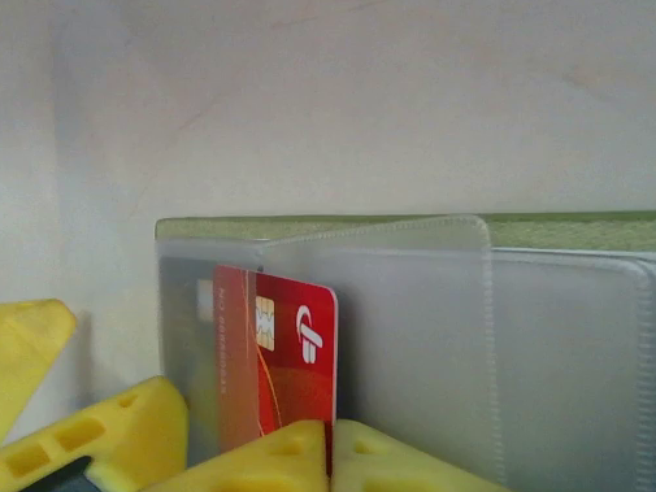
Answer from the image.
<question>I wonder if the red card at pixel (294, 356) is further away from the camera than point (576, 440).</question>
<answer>yes</answer>
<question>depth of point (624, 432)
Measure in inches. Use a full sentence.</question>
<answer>The camera is separated from point (624, 432) by 2.6 inches.</answer>
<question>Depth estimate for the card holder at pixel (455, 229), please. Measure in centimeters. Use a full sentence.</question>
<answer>Relative to the camera, the card holder at pixel (455, 229) sits at a depth of 8.9 centimeters.</answer>
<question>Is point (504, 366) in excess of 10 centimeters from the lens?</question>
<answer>no</answer>
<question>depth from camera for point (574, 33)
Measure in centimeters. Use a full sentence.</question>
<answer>From where the picture was taken, point (574, 33) is about 7.5 centimeters away.</answer>
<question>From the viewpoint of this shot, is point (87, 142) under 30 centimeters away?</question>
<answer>yes</answer>
